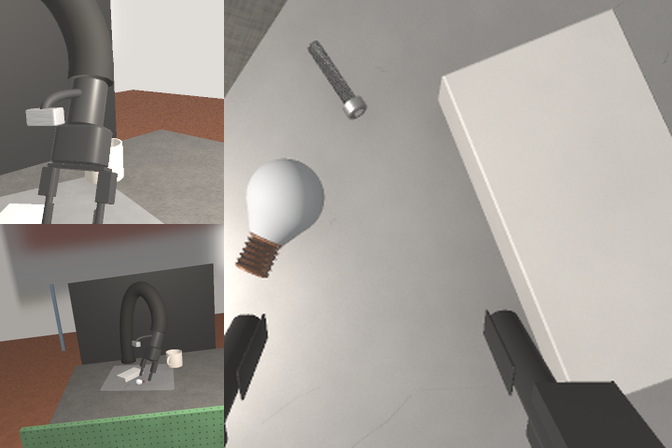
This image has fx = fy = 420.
Prompt: 300 millimetres: is the box seen at (596, 211) farther than that from the camera?
Response: No

Prompt: Which lies at the greater depth: the bolt seen at (337, 82) or the bulb seen at (279, 211)?
Response: The bolt

Prompt: From the camera, how far is the point at (359, 210)?
Response: 172 millimetres

Prompt: Please report the distance between the lens and the point at (316, 29).
Response: 179 millimetres

Prompt: Depth estimate for the point at (279, 1), please.
Response: 180 millimetres

Prompt: Where along the depth axis is the point at (395, 306), counting from the camera?
Response: 168 millimetres

